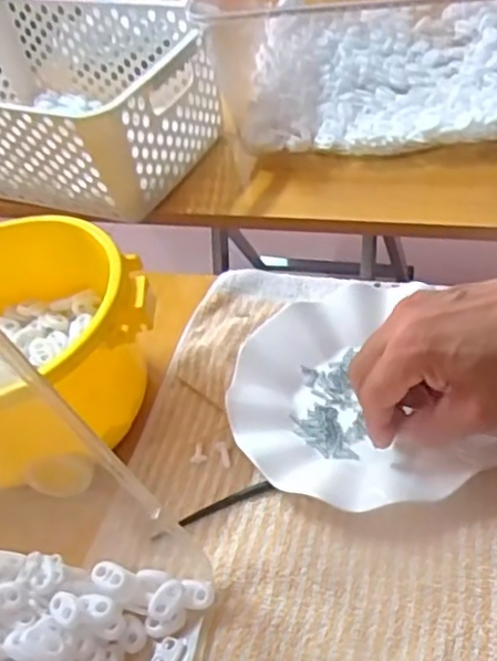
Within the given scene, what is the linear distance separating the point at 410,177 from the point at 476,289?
12.49 inches

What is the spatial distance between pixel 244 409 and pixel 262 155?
1.090 feet

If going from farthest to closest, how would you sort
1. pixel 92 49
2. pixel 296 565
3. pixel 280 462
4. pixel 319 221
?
pixel 92 49 > pixel 319 221 > pixel 280 462 > pixel 296 565

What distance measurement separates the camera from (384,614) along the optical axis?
0.334 m

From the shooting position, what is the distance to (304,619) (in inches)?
13.44

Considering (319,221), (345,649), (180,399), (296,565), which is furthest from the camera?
(319,221)

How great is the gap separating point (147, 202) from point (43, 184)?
9.8 centimetres

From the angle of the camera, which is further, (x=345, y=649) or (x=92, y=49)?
(x=92, y=49)

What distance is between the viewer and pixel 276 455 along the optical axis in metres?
0.404

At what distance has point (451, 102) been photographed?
67.0 centimetres

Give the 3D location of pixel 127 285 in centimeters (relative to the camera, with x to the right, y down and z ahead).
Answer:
(-7.0, -2.4, 41.7)

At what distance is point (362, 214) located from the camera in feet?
1.994

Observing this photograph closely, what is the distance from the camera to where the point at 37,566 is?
349 mm

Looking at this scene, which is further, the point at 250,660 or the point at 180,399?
the point at 180,399

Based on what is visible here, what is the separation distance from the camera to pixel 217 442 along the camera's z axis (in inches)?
17.09

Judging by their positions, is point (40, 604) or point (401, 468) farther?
point (401, 468)

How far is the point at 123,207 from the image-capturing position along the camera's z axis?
64.5cm

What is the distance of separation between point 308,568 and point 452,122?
0.445m

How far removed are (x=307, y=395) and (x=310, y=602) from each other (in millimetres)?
147

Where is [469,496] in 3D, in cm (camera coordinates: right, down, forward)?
(13.0, 9.8, 37.4)

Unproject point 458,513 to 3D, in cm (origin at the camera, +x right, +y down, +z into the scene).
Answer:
(12.2, 10.6, 36.9)

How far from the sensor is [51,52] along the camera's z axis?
32.21 inches

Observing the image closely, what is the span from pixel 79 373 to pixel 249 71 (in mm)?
472
